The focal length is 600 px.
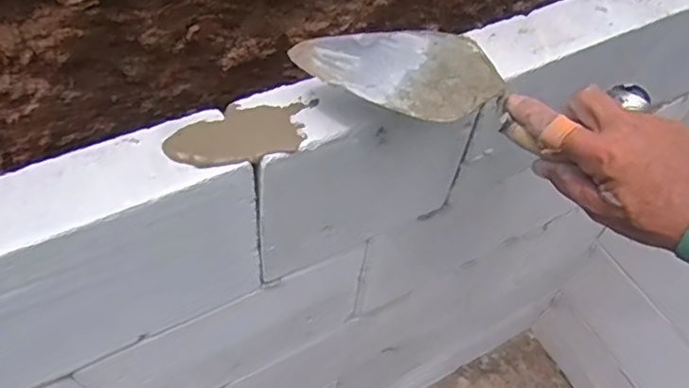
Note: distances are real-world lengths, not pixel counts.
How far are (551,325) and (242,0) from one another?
114.4 cm

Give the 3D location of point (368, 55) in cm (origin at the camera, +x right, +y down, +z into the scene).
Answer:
(1.9, -11.0, 47.3)

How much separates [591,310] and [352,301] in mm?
685

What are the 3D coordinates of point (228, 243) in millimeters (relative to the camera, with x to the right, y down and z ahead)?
(-108, 46, 556)

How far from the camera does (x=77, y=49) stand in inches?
17.48

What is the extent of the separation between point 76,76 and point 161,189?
111 mm

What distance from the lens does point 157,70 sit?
494 mm

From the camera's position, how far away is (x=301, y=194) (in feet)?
1.782

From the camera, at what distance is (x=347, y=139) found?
0.527 metres

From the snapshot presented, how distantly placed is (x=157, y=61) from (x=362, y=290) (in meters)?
0.405

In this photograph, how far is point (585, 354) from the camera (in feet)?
4.274

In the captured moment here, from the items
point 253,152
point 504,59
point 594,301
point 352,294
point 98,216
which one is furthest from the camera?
point 594,301

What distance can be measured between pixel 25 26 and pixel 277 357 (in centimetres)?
50.0

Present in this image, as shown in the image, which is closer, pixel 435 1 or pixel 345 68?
pixel 345 68

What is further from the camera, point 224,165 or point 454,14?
point 454,14

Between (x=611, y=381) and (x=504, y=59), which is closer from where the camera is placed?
(x=504, y=59)

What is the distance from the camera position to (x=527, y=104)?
45.6 cm

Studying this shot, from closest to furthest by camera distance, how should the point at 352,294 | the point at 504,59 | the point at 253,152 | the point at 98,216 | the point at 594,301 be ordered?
the point at 98,216 < the point at 253,152 < the point at 504,59 < the point at 352,294 < the point at 594,301

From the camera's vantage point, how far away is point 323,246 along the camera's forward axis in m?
0.634

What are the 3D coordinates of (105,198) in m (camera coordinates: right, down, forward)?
(-0.178, 0.003, 0.446)

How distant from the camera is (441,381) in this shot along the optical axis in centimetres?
137.1

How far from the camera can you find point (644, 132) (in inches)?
16.51

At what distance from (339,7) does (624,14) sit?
321mm
